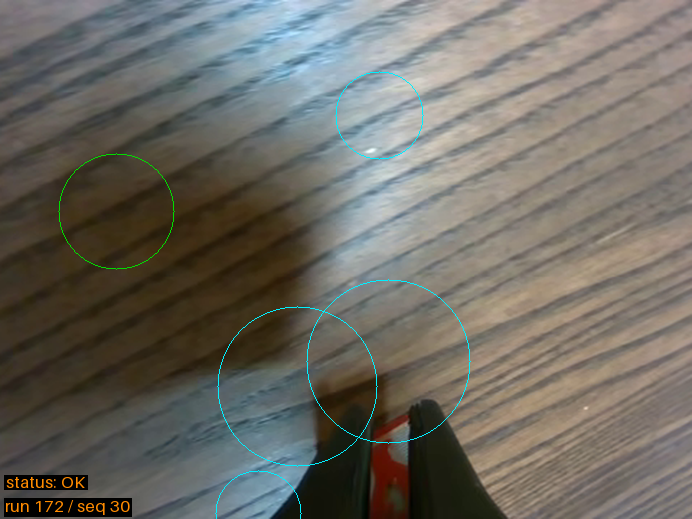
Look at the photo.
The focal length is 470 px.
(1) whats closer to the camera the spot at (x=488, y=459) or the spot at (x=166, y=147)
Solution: spot at (x=166, y=147)
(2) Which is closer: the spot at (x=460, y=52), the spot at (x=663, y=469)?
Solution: spot at (x=460, y=52)
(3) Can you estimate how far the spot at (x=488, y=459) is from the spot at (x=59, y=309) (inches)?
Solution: 4.4
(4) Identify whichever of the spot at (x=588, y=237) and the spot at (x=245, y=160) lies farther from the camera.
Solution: spot at (x=588, y=237)
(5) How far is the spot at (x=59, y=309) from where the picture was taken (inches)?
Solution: 3.8
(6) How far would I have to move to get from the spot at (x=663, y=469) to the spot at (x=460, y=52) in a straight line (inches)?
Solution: 5.8
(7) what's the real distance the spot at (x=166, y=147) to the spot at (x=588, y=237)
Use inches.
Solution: 4.1
